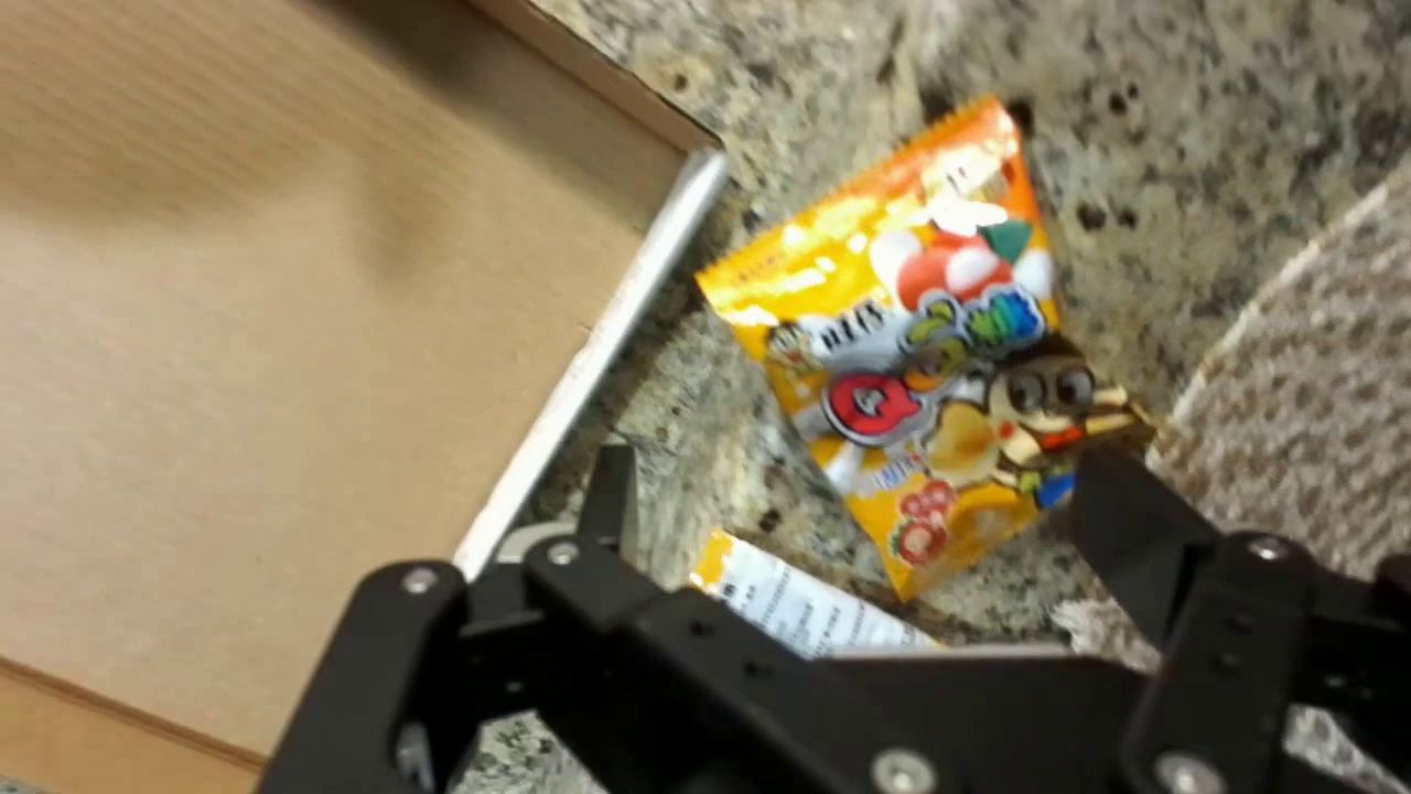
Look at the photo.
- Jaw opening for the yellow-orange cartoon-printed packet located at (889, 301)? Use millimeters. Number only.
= 75
